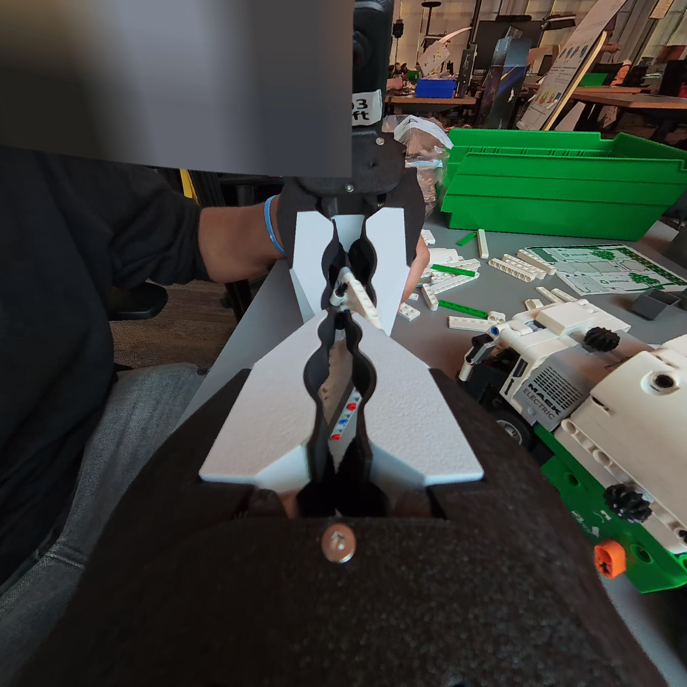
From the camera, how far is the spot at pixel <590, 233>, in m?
0.415 m
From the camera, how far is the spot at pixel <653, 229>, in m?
0.443 m
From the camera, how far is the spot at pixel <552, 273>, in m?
0.344 m
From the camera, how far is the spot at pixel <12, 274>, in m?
0.220 m
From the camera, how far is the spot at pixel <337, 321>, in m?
0.145 m
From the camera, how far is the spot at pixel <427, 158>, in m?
0.442 m
